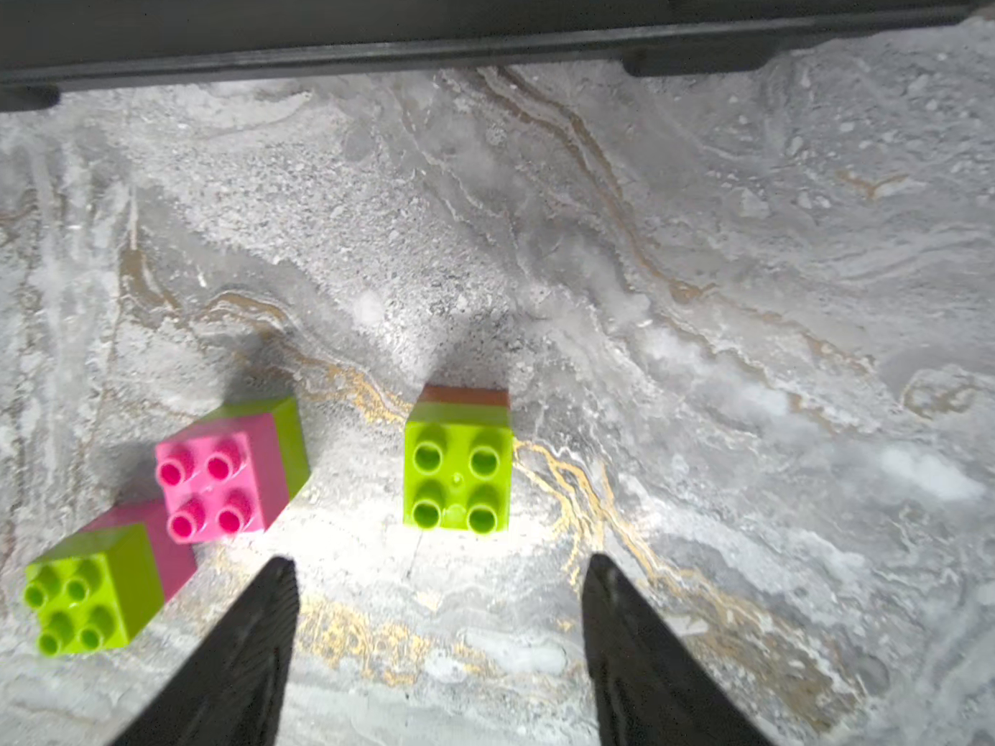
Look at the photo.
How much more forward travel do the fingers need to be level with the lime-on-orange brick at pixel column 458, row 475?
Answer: ~0.044 m.
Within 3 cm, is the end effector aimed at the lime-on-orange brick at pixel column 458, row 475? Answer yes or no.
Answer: Yes.
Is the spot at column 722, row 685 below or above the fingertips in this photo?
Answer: Below.
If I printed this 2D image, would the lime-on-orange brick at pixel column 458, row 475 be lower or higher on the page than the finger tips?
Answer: Higher.
